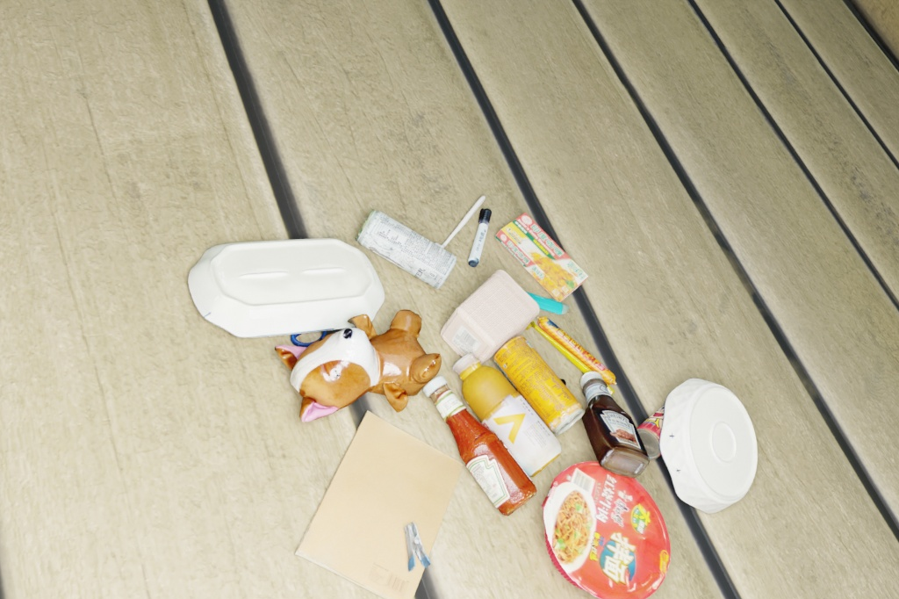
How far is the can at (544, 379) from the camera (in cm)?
115.7
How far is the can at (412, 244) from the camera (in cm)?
120.7
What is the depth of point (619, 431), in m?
1.14
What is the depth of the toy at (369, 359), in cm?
103.0
